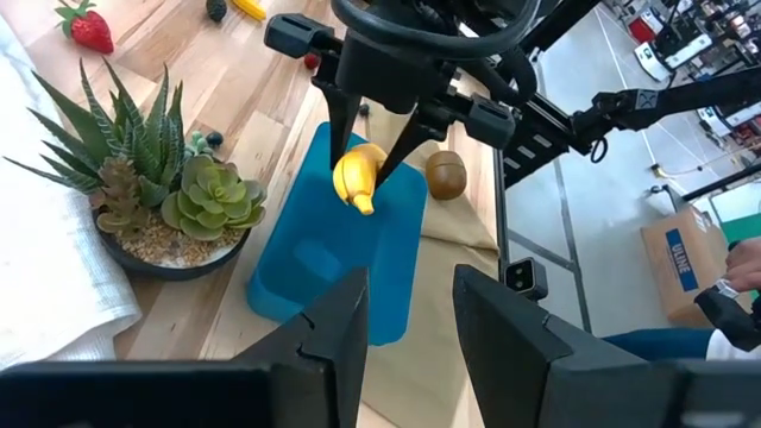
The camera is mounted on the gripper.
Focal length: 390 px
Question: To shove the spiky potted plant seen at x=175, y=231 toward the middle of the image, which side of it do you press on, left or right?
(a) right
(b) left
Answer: (b) left

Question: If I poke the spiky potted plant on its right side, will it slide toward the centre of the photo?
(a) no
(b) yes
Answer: (a) no

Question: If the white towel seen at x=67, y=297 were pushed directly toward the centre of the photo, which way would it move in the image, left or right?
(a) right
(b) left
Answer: (a) right

